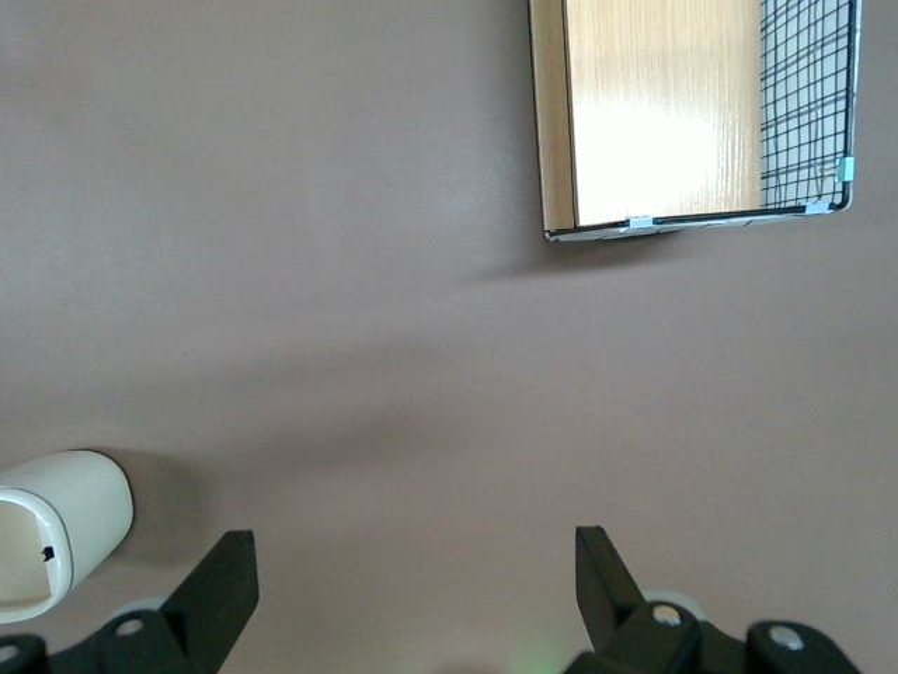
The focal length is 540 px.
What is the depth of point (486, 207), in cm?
59.5
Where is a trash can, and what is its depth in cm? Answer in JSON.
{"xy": [66, 509], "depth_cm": 52.5}
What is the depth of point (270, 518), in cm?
64.5
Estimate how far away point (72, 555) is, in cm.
51.8
